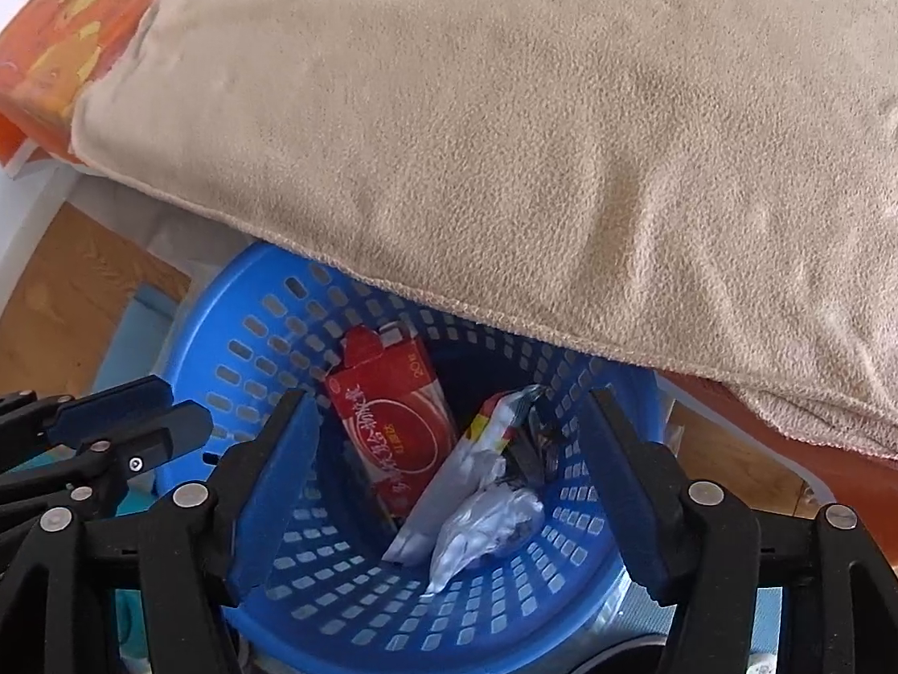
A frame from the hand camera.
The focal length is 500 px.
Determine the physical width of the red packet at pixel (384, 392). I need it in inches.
Approximately 3.1 inches.

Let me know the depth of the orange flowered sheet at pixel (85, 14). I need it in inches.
Roughly 13.8 inches.

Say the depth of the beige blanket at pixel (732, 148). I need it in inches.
I'd say 7.1 inches.

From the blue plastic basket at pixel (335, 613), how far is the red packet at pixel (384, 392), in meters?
It comes to 0.174 meters.

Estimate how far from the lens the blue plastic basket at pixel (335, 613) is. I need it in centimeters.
I'd estimate 22.0 centimeters.

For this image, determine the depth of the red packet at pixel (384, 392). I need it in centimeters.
Roughly 36.3 centimeters.

